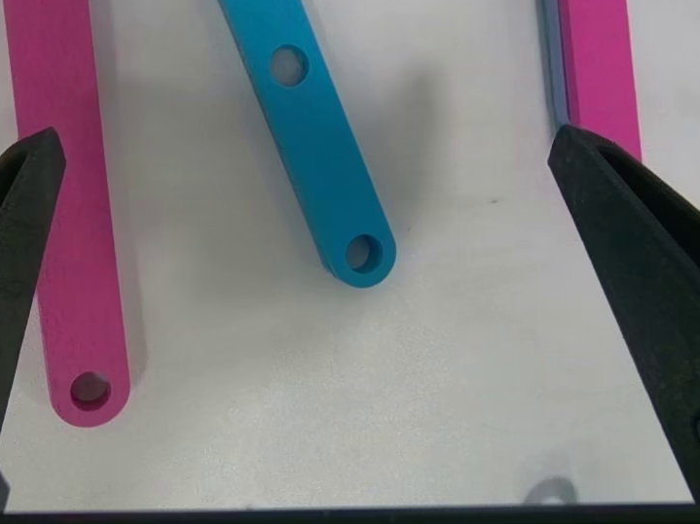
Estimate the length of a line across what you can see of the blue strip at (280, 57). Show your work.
Actual span ~ 1.8 cm
Endpoints: (247, 70), (317, 43)
Apparent span = sqrt((317 - 247)**2 + (70 - 43)**2) = 75 px
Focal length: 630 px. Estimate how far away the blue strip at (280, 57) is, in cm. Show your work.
Distance from the camera = focal length * actual span / apparent span = 630 * 1.8 / 75 = 15.1 cm
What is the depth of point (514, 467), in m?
0.18
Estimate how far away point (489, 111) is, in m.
0.17
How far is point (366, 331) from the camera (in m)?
0.17
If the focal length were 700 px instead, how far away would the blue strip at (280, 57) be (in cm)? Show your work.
Distance from the camera = focal length * actual span / apparent span = 700 * 1.8 / 75 = 16.8 cm
